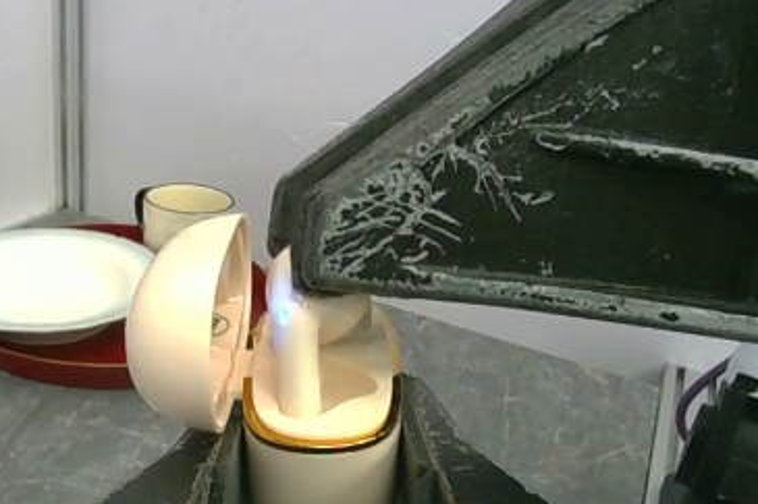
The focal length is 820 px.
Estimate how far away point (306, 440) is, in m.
0.11
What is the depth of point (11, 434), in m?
0.58
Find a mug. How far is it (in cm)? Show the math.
Position in the image: (167, 206)
Edge pixels: (139, 225), (210, 187)
Size in pixels = sqrt((210 - 139)^2 + (225 - 187)^2) = 81 px
Real size: about 8.4 cm
Distance from the camera = focal length * real size / size in pixels = 820 * 8.4 / 81 = 85.0 cm
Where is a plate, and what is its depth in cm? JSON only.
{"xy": [38, 285], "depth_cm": 74.9}
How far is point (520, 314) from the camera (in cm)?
82.9
